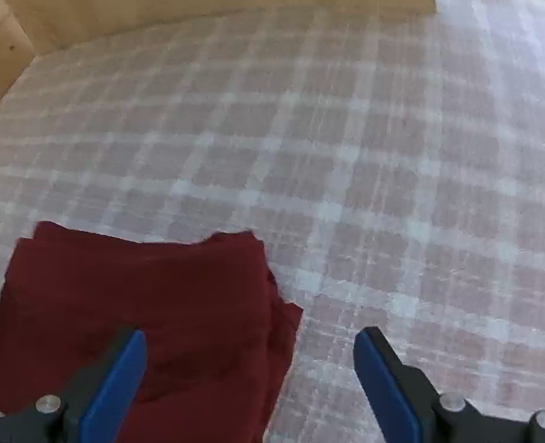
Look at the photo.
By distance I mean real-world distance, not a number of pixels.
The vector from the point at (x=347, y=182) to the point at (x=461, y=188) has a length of 72 millimeters.
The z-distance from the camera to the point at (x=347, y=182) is 219 millimeters.
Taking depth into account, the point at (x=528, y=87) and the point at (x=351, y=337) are 235 millimeters apart.
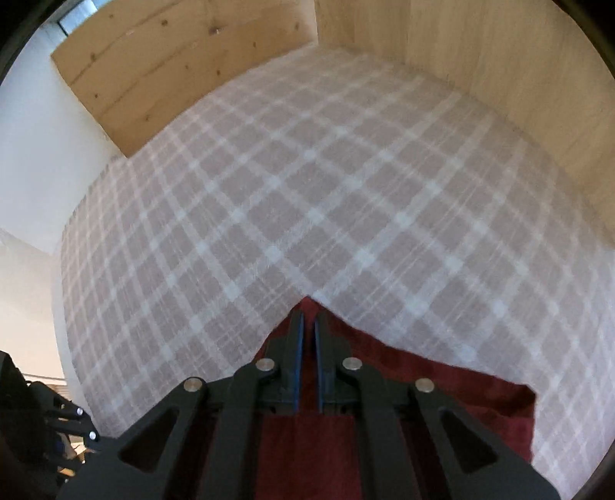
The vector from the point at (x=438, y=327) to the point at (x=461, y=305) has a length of 24 millimeters.
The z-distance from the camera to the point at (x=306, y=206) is 192 millimeters.
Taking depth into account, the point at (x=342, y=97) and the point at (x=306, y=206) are 162 millimeters apart.
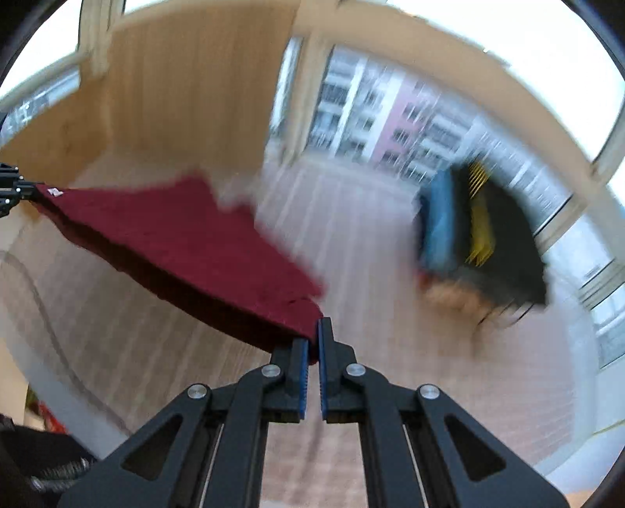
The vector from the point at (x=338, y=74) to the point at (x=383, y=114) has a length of 139 millimeters.
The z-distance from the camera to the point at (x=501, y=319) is 453 millimeters.
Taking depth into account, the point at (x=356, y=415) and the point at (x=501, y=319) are 610 millimeters apart.
